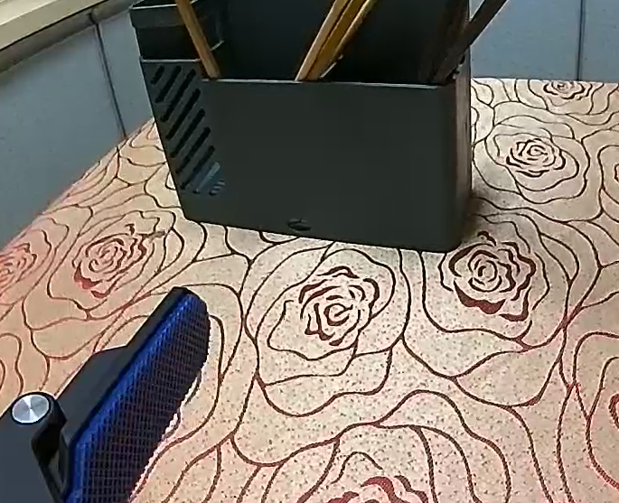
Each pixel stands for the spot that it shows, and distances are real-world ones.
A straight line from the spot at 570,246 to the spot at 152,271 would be 276 millimeters long.
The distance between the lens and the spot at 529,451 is 224 millimeters.
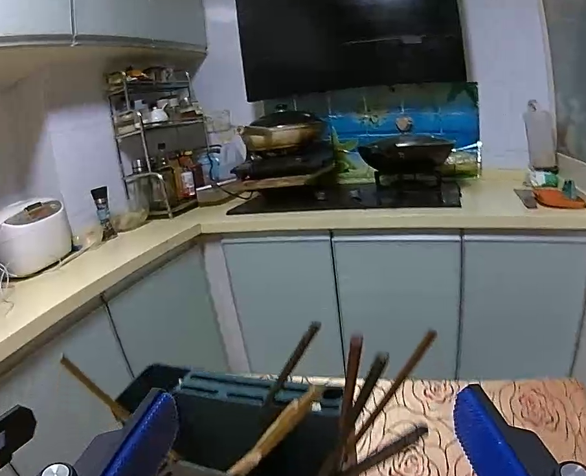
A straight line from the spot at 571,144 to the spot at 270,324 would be 1195 millimeters long.
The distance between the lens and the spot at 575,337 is 926 millimeters.
